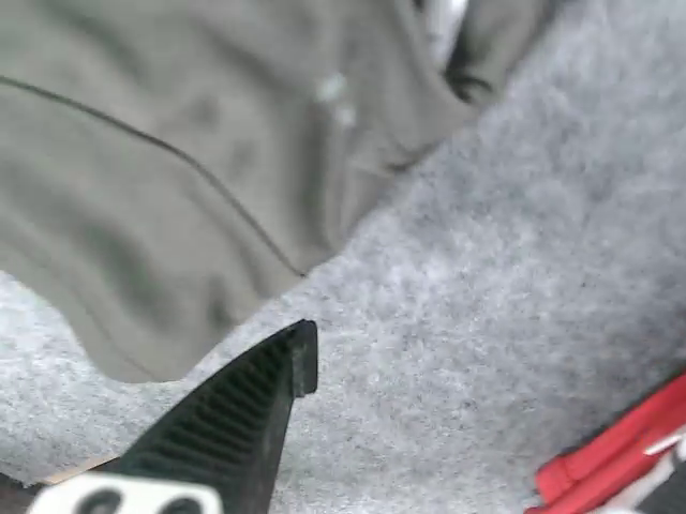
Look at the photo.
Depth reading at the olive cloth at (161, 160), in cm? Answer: 14.4
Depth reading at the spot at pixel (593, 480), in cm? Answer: 17.7
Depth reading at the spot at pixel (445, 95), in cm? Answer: 13.1
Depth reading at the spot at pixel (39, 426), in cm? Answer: 21.0
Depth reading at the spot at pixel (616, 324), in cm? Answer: 16.6
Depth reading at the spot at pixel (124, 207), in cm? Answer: 15.3
